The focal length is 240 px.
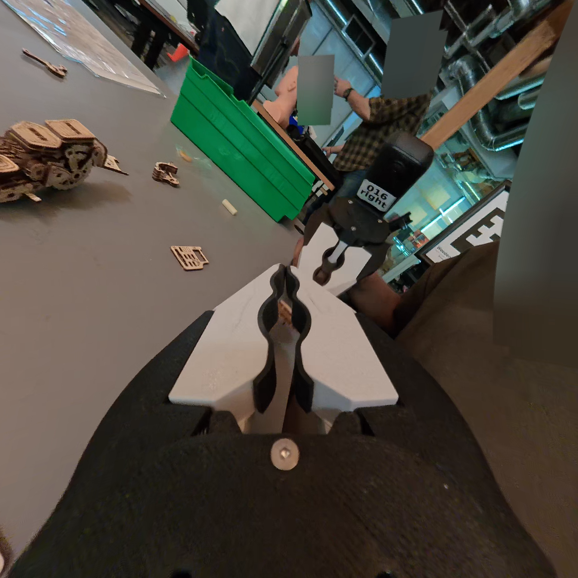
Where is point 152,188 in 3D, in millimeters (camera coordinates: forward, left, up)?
(269, 151, 112)

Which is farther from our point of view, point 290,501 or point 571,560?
point 571,560

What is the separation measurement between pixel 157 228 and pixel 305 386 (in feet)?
0.73

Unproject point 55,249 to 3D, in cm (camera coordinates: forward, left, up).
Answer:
(15.3, 14.7, 2.5)

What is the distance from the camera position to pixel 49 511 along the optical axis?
9.0 cm

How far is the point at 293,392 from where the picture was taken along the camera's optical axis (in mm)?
225

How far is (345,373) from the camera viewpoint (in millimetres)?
72

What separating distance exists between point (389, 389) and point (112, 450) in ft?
0.23

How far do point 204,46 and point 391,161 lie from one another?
5.634 feet

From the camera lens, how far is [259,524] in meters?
0.04

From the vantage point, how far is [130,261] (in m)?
0.19

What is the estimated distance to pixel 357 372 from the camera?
0.07 metres

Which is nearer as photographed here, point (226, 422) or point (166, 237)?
point (226, 422)

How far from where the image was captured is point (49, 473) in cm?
9.6

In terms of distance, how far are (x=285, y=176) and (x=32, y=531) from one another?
0.48 meters

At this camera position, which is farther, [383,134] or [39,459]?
[383,134]

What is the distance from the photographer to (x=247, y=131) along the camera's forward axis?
1.396 feet
